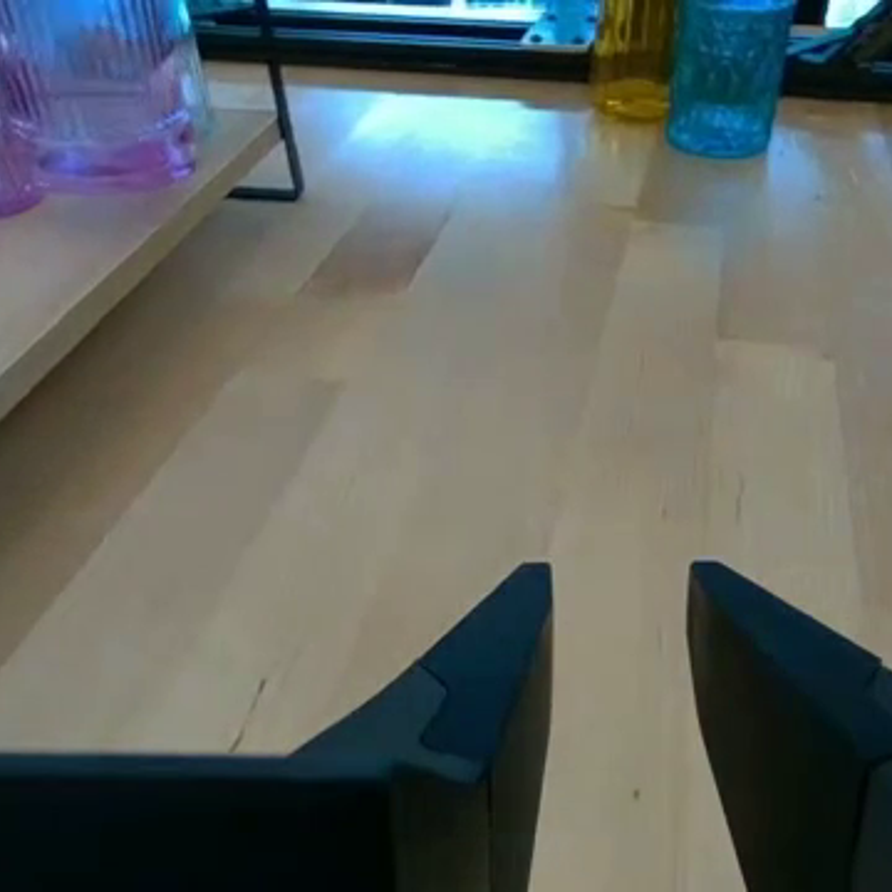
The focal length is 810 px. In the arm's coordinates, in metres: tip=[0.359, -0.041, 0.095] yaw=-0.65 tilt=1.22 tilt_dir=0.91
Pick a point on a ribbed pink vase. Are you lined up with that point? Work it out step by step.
Ribbed pink vase: pixel (97, 58)
Spot straight below the gripper: below the picture
Gap right in the picture ≈ -0.170 m
Gap up in the picture ≈ 0.237 m
Picture right, in the arm's axes = (cos(yaw), sin(yaw)) = (cos(-0.65), sin(-0.65)) = (0.796, -0.605)
Picture up, in the arm's axes = (-sin(yaw), cos(yaw)) = (0.605, 0.796)
Move = gap right × picture right + gap up × picture up = -0.170 × (0.796, -0.605) + 0.237 × (0.605, 0.796) = (0.008, 0.292) m
Goal = tip + move = (0.359, -0.041) + (0.008, 0.292) = (0.367, 0.251) m
Length of the move = √(0.008² + 0.292²) = 0.292 m
Lined up (within 0.02 m)? 0.292 ≥ 0.02, so no
